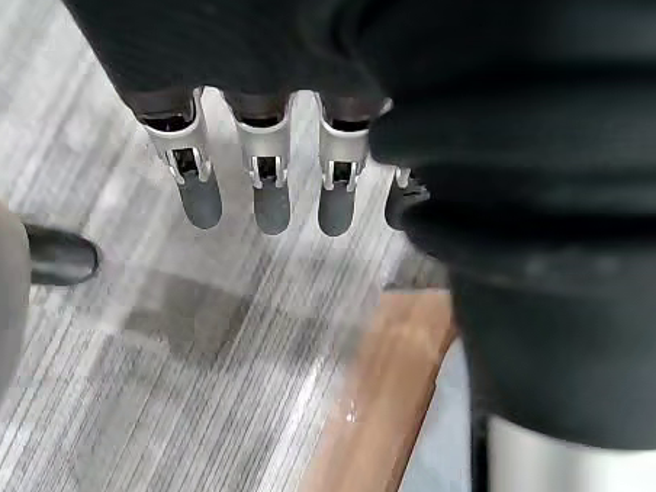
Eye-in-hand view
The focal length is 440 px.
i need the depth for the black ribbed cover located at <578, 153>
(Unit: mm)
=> About 48 mm.
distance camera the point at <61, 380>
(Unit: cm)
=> About 49.4 cm.
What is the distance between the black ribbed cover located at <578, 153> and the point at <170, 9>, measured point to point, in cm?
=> About 6.3 cm.
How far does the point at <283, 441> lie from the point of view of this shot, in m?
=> About 0.576 m.
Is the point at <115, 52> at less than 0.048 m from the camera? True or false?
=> False.
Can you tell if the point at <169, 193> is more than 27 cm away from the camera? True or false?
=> True.
